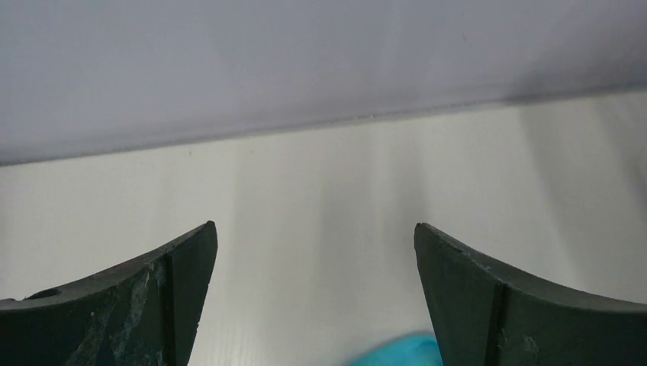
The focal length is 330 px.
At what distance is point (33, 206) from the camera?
1.173 feet

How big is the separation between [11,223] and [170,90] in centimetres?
26.4

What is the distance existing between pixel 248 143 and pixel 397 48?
0.156 m

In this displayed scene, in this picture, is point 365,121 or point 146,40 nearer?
point 146,40

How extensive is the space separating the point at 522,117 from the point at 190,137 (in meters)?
0.294

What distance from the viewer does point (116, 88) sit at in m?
0.268

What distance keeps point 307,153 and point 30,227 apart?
31.6cm

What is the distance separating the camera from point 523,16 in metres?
0.192

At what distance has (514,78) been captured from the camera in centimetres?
24.2

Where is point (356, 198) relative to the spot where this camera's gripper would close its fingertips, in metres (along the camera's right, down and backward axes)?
(0.030, -0.010, -0.110)

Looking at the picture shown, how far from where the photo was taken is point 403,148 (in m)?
0.261

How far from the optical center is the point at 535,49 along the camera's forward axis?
0.216 m

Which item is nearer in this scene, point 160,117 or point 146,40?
point 146,40

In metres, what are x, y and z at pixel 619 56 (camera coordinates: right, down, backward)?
(0.196, -0.085, -0.216)

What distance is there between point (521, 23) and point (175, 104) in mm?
267

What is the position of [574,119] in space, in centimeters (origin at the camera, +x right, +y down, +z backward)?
(18.0, -4.7, -23.4)

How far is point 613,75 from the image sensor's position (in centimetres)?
23.1

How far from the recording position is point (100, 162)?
351mm

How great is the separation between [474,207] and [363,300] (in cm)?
10.3

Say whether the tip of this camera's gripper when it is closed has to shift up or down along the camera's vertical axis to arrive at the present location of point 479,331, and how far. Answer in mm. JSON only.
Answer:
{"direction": "down", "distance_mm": 20}

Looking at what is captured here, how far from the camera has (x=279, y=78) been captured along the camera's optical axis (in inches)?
9.91

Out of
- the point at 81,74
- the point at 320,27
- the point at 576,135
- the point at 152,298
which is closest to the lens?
the point at 152,298

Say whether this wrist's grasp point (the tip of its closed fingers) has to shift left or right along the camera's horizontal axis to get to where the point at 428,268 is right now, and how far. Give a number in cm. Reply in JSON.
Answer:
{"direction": "right", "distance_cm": 4.6}

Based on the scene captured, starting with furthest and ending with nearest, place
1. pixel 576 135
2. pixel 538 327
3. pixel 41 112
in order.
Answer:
pixel 41 112
pixel 576 135
pixel 538 327

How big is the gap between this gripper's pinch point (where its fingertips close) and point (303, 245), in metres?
0.113

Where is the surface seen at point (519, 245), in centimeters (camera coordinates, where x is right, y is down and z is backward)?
(13.0, 4.0, -21.8)
